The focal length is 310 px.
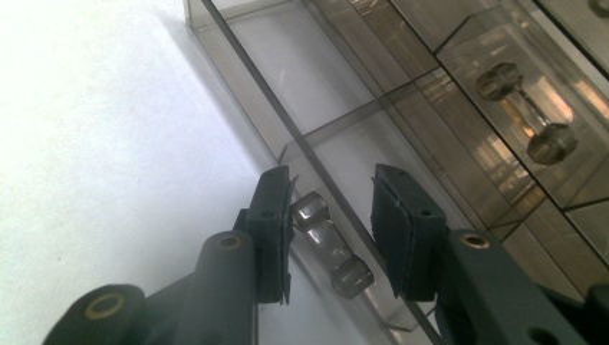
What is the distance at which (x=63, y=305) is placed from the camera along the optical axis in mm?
89

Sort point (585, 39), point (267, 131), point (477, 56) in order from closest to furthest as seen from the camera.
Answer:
point (585, 39) → point (477, 56) → point (267, 131)

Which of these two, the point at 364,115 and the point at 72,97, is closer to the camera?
the point at 72,97

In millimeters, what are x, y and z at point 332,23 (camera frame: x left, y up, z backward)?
(-15, 78, -161)

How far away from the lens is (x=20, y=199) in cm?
9.6

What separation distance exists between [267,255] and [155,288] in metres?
0.050

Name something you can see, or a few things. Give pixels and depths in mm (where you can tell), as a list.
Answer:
- drawer handle (326, 245)
- smoky drawer box (401, 94): 147 mm

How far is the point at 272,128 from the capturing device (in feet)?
0.414

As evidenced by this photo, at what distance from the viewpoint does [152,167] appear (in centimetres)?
11.1

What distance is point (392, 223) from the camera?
0.081 metres

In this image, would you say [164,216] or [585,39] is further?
[164,216]

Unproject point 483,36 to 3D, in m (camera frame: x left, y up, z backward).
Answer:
(-0.059, 0.045, -0.101)

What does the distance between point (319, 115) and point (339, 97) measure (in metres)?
0.016

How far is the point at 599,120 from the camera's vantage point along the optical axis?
0.287 ft

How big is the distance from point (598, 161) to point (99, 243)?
0.154 m

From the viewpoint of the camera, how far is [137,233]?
10.2cm

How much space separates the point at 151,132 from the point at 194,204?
0.032 meters

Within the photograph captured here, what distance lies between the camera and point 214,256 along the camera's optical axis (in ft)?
0.197
